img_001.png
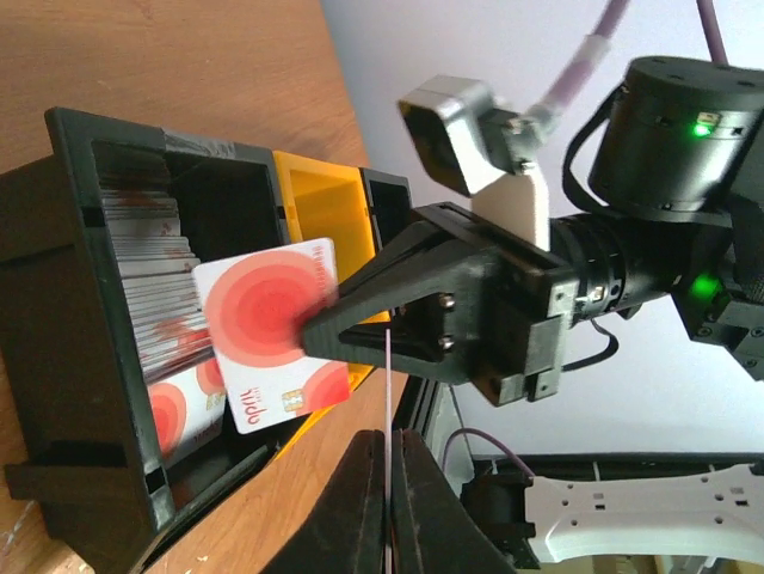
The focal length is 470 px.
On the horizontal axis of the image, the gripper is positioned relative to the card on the right.
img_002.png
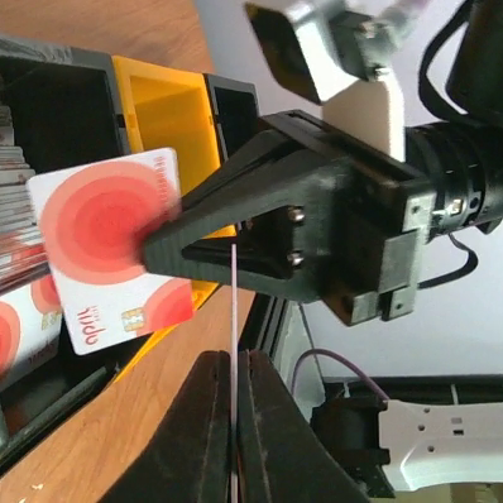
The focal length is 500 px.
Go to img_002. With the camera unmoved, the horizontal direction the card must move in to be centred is right.
